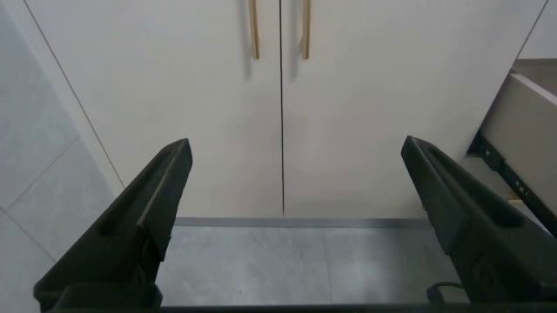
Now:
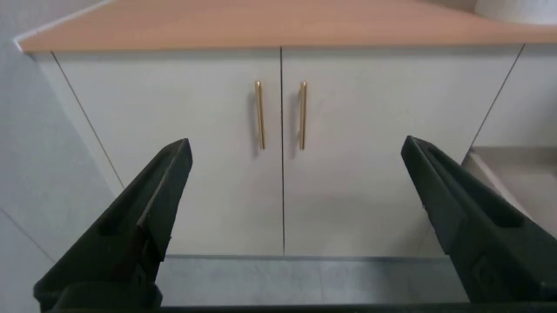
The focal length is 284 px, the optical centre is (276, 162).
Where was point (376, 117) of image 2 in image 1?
[399, 15]
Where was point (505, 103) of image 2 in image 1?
out of view
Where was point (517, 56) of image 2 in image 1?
out of view
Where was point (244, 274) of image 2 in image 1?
[238, 241]
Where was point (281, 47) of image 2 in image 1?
out of view
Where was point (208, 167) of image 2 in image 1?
[191, 92]
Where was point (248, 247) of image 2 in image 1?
[241, 206]
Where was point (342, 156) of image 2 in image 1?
[355, 75]
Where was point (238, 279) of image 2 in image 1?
[230, 247]
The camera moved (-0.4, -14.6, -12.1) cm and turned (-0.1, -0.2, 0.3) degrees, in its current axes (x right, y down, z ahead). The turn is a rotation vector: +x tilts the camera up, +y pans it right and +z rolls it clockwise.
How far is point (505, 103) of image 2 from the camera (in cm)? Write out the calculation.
Match in image 1: out of view, so can't triangulate
Estimated depth ~ 53.7 cm
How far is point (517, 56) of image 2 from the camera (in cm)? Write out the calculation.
Match in image 1: out of view, so can't triangulate
Estimated depth ~ 47.8 cm
